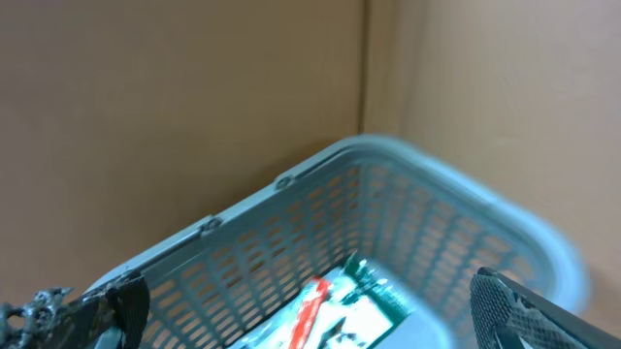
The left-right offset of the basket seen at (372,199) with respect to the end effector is 0.094 m right.
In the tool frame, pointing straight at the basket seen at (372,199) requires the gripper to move down.
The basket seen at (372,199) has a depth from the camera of 0.489 m.
